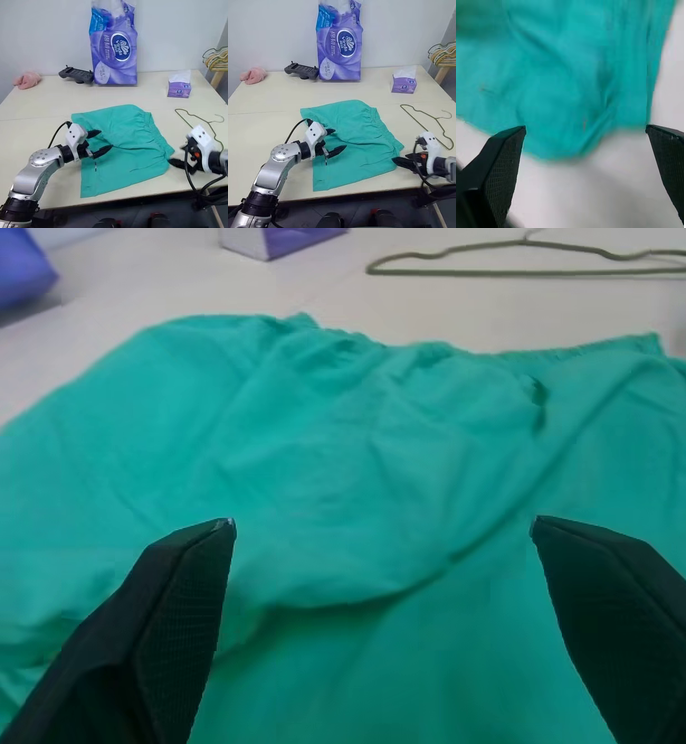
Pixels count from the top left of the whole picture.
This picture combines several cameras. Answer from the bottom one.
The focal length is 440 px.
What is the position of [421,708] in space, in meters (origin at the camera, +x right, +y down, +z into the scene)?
(0.023, 0.066, 0.128)

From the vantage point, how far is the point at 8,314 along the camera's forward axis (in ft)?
1.33

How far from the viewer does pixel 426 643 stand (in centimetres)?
14.3

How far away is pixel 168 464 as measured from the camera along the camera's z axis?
0.721ft

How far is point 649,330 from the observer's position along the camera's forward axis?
288 mm

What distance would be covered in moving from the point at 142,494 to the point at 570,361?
243 mm

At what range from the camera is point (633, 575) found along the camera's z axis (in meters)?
0.07

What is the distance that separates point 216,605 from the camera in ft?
0.30

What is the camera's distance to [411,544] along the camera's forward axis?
17.0cm

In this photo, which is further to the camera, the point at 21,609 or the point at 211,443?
the point at 211,443

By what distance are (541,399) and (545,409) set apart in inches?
0.47

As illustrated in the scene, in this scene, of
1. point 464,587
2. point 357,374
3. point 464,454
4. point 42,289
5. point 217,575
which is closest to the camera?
point 217,575

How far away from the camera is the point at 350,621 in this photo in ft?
0.49

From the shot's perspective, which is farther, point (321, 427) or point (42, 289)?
point (42, 289)

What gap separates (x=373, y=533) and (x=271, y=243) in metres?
0.40

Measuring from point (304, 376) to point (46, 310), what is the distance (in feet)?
1.03

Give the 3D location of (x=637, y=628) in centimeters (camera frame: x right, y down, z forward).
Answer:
(4.5, 2.2, 6.6)

